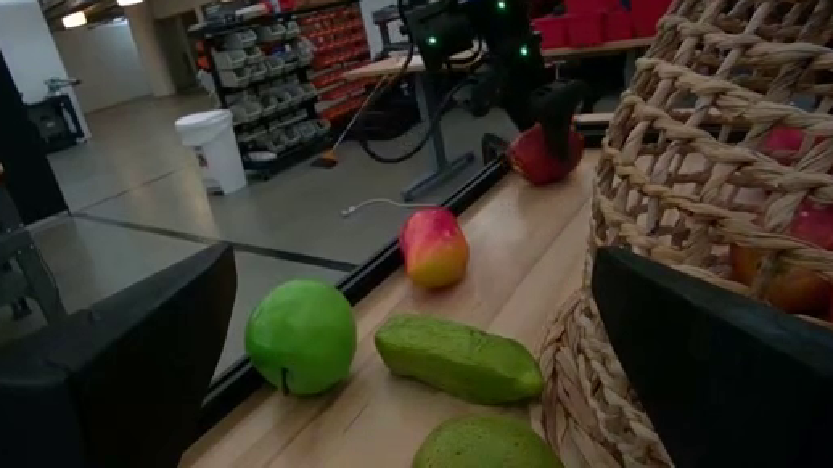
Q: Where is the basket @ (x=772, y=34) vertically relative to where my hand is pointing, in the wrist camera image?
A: Estimate: 4.2cm up.
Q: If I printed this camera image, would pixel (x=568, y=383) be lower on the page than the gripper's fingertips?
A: Yes.
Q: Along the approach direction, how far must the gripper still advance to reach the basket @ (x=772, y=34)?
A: I'd say 10.2cm.
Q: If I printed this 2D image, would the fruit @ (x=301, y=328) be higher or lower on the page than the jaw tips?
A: In the 2D image, the fruit @ (x=301, y=328) appears lower than the jaw tips.
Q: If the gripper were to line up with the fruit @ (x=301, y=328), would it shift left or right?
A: Should be left.
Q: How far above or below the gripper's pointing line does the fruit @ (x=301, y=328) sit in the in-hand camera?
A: Should be 16.9cm down.
